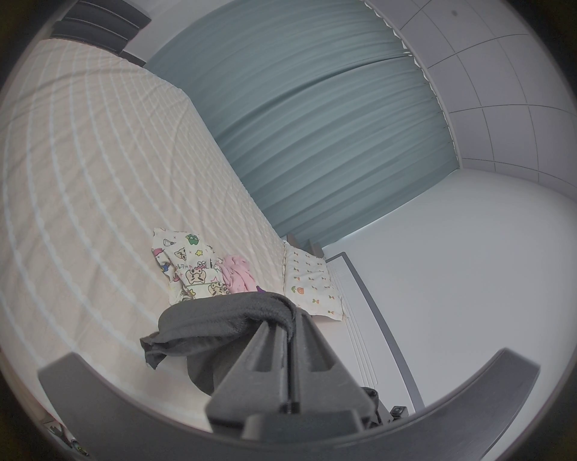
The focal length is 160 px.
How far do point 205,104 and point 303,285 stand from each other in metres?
1.92

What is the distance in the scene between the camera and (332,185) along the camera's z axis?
5.050 feet

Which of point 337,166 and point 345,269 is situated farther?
point 337,166

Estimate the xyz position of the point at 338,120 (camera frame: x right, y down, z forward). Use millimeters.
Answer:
(491, -1082, 1291)

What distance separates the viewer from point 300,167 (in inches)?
58.25

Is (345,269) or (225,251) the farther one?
(345,269)

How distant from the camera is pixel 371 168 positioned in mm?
1455

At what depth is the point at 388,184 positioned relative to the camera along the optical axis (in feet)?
4.95

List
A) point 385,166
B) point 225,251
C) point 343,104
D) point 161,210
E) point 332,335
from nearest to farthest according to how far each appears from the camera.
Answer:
point 161,210 < point 225,251 < point 332,335 < point 343,104 < point 385,166

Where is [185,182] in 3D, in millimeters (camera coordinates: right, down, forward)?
(-419, -197, 556)

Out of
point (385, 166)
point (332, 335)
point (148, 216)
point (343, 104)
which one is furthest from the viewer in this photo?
point (385, 166)

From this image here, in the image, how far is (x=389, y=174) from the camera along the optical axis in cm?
146.8

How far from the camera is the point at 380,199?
5.171 ft

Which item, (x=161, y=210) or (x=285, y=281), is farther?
(x=285, y=281)

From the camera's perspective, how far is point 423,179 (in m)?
1.45

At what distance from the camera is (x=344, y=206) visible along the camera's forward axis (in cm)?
163.0

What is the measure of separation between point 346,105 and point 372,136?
40.5cm

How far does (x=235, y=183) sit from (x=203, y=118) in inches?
38.41

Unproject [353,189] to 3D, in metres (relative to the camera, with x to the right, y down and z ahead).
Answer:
(0.697, -0.432, 1.552)

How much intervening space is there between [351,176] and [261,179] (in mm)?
918

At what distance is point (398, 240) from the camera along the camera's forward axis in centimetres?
118.8

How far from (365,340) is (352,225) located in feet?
4.14

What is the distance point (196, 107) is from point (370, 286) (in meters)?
2.31
